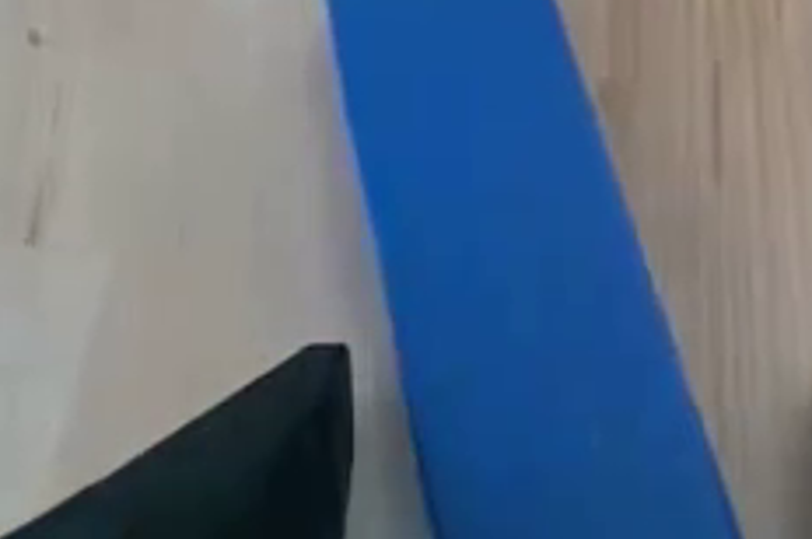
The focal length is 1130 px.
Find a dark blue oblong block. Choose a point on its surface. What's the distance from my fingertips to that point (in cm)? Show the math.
Where the fingertips would meet: pixel (591, 394), depth ≈ 10.9 cm
Dark blue oblong block: pixel (575, 498), depth ≈ 9.6 cm
Forward = object depth - fingertip depth = 9.6 - 10.9 = -1.3 cm
Right of the fingertips ≈ -0.3 cm
Down from the fingertips ≈ 0.7 cm
Total distance = sqrt(forward^2 + right^2 + down^2) = sqrt((-1.3)^2 + (-0.3)^2 + 0.7^2) = 1.5 cm
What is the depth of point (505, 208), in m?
0.11
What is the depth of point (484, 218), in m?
0.11
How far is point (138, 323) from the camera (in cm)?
12.2
